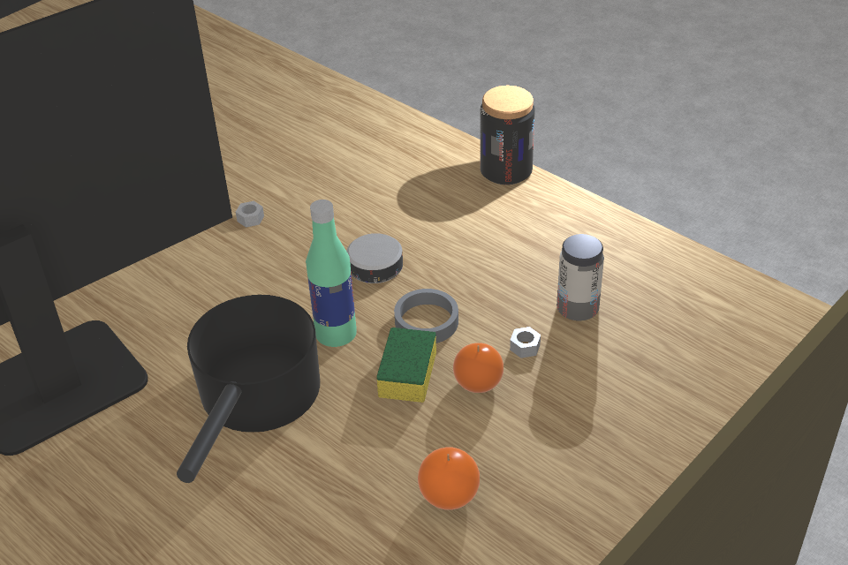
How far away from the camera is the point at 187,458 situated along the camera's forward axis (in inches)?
52.53

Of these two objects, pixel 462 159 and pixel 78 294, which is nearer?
pixel 78 294

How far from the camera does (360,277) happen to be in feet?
5.67

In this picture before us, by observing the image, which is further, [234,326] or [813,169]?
[813,169]

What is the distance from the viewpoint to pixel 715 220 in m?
2.77

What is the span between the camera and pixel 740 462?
4.634 ft

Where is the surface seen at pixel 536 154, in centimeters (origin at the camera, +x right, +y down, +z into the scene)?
(29.4, -33.6, 299.5)

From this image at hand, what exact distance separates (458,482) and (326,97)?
3.202 feet

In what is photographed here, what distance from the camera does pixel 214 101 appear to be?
212.7 cm

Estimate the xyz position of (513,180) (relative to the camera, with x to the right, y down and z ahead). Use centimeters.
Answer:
(14.8, -16.9, 189.6)

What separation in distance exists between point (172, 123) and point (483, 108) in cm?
55.8

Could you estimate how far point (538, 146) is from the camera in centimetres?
302.1

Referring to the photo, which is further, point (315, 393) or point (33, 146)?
point (315, 393)

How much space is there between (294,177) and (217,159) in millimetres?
388

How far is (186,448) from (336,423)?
7.84 inches

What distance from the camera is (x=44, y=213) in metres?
1.43

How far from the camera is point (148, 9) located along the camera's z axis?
1.37 meters
